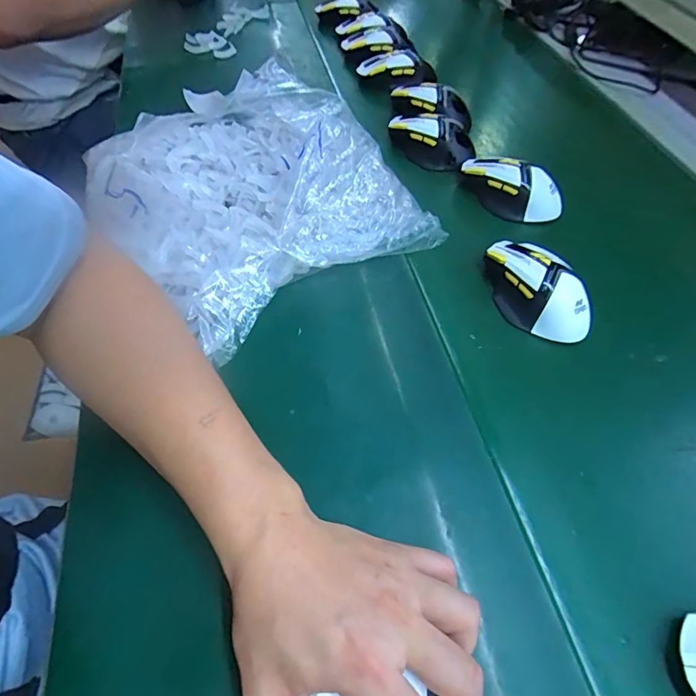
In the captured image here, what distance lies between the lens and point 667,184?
501 millimetres

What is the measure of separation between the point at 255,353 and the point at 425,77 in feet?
1.693

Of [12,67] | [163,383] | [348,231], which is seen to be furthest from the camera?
[12,67]

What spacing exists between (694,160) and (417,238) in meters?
0.422

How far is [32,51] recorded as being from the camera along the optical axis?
0.738 metres

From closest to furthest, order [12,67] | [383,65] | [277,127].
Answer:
[277,127]
[383,65]
[12,67]

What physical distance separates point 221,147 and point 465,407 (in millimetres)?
393

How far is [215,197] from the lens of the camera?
1.527ft

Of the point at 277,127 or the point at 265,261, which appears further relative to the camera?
the point at 277,127

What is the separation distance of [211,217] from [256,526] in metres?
0.318

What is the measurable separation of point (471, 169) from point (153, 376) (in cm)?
41.8

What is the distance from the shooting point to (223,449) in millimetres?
260

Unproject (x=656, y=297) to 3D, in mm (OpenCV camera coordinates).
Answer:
(325, -53, 465)

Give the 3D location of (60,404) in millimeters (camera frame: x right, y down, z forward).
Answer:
(-488, 96, 749)

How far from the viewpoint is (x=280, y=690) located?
0.218 m

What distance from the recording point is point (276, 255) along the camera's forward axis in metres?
0.399

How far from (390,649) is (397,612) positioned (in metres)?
0.017

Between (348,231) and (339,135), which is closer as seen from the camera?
(348,231)

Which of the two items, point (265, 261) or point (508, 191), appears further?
point (508, 191)

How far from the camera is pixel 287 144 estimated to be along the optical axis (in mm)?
517

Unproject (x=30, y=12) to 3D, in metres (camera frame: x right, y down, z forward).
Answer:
(-0.411, -0.434, 0.571)

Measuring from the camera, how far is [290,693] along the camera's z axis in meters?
0.221

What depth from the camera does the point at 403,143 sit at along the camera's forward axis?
553 millimetres
